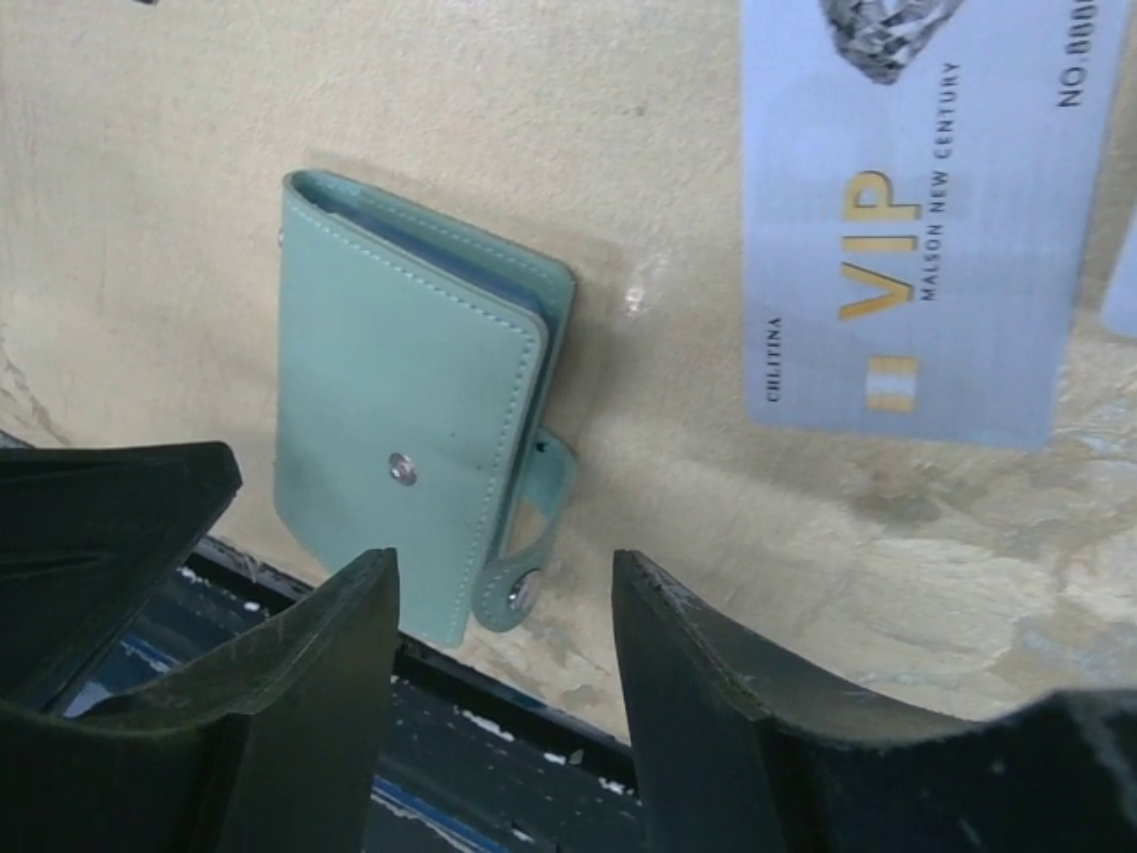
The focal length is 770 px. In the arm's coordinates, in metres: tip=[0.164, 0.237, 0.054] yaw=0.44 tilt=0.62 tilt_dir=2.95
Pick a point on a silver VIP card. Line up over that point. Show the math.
Silver VIP card: at (917, 215)
Going straight down, the gripper lands at: (605, 467)
Error right in the picture: about 0.055 m
Error up in the picture: about 0.065 m
Picture right, in the arm's axes = (cos(yaw), sin(yaw)) = (cos(0.44), sin(0.44)) = (0.905, 0.426)
Picture up, in the arm's axes = (-sin(yaw), cos(yaw)) = (-0.426, 0.905)
Move = error right * picture right + error up * picture up = 0.055 * (0.905, 0.426) + 0.065 * (-0.426, 0.905) = (0.022, 0.082) m
Target = tip + move = (0.164, 0.237) + (0.022, 0.082) = (0.186, 0.319) m
Distance to move = sqrt(0.022^2 + 0.082^2) = 0.085 m
Already lined up (within 0.02 m)? 0.085 >= 0.02, so no
